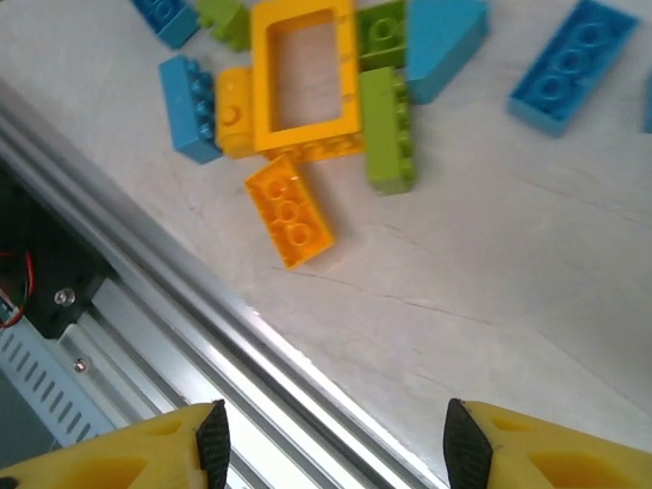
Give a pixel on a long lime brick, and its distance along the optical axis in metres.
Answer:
[387,128], 0.251 metres

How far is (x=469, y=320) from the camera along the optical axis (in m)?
0.25

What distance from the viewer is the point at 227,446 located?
93mm

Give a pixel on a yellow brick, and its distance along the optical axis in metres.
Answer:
(235,111), 0.282 metres

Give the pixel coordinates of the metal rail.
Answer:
(192, 320)

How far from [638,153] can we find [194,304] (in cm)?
27.1

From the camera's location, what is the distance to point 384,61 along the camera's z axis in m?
0.27

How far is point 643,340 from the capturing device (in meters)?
0.23

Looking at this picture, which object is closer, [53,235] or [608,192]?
[608,192]

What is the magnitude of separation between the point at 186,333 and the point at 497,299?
7.65 inches

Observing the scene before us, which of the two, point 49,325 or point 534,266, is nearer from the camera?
point 534,266

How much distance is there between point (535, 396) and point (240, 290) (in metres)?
0.18

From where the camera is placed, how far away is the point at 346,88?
260mm

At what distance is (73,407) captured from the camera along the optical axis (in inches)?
12.80

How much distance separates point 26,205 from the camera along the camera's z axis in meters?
0.35

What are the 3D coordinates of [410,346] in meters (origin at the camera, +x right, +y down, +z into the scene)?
(0.047, 0.057, 0.260)

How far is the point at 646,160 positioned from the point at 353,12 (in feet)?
0.58

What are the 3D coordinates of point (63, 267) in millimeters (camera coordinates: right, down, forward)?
(-188, 17, 335)

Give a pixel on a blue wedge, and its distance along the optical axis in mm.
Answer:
(441, 38), 249 mm

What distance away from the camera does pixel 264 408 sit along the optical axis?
28.2 centimetres
